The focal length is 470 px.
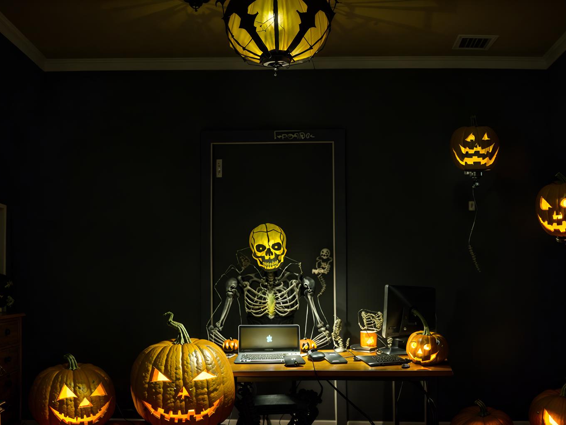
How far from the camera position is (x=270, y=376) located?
9.18 feet

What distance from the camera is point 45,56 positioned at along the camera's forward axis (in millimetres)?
3792

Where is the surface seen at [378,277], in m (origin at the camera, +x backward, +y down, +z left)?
(-3.70, 0.51, -0.75)

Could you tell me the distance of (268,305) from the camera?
3360 mm

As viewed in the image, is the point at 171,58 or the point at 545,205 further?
the point at 171,58

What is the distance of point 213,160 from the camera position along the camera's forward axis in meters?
3.80

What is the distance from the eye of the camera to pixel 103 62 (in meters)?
3.85

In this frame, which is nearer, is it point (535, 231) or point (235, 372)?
point (235, 372)

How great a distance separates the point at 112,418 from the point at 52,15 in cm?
294

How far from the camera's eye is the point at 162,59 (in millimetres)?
3828

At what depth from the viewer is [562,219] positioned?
3109 mm

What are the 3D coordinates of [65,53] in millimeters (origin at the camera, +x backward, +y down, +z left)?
(-3738, -1251, 1710)

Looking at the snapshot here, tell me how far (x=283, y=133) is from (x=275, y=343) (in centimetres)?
161

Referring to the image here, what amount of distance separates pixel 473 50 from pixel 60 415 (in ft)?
12.6

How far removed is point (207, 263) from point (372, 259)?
130 cm

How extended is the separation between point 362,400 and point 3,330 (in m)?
2.55

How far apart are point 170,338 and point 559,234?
2910 millimetres

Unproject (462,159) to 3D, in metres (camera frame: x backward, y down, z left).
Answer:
(-3.47, -0.39, -1.32)

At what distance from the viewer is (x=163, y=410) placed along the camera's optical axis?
8.35 feet

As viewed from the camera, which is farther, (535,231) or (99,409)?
(535,231)

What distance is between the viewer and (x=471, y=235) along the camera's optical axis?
370cm
